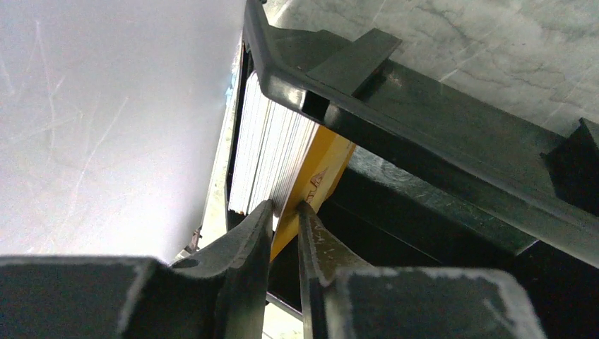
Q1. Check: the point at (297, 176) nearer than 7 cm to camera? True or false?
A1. false

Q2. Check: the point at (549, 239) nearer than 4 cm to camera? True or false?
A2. false

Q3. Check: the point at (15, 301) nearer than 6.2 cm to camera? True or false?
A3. true

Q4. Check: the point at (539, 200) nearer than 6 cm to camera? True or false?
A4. false

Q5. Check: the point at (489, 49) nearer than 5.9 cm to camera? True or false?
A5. false

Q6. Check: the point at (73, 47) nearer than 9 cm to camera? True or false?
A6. false

